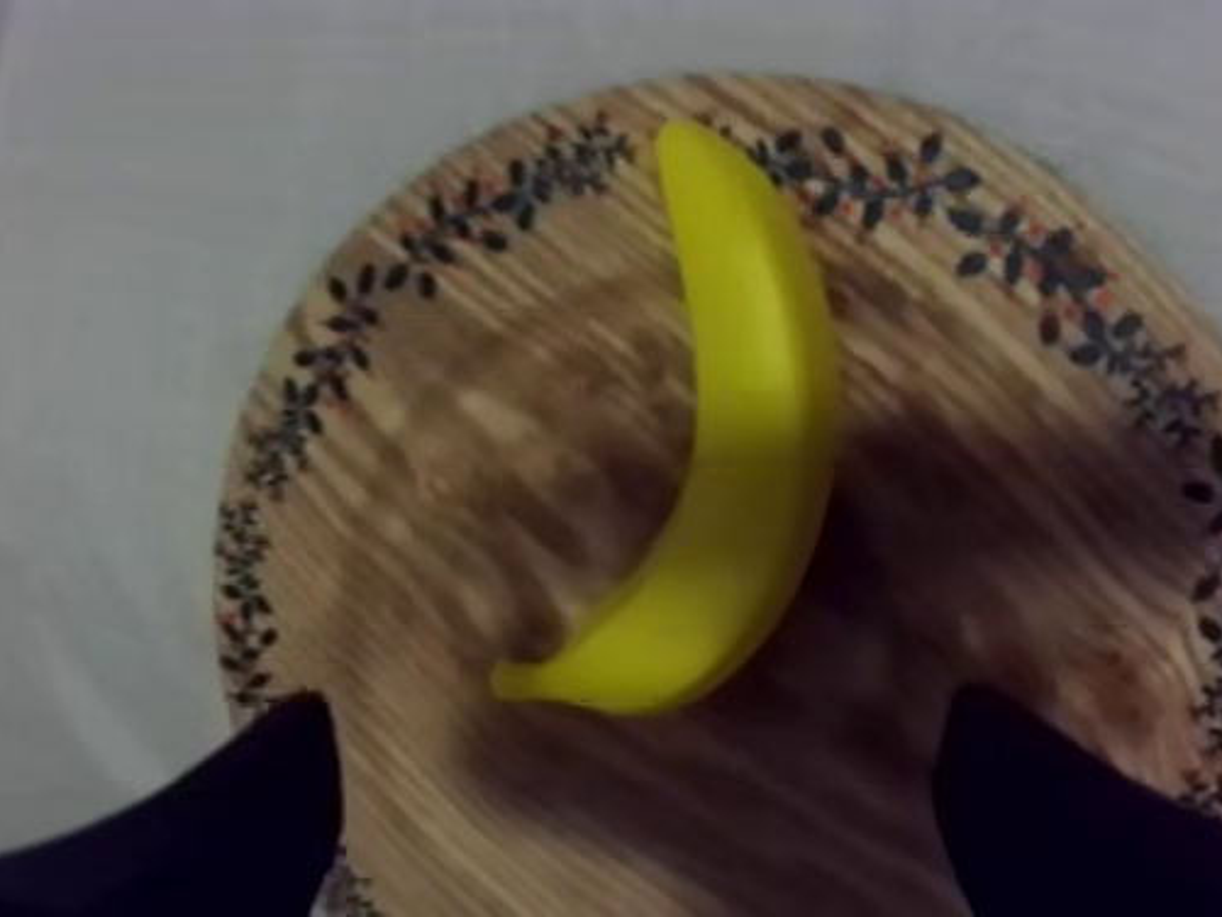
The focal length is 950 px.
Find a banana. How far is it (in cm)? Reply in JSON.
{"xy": [740, 415], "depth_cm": 21.8}
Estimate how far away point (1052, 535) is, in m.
0.217
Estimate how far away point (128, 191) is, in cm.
32.5
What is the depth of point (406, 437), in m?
0.280
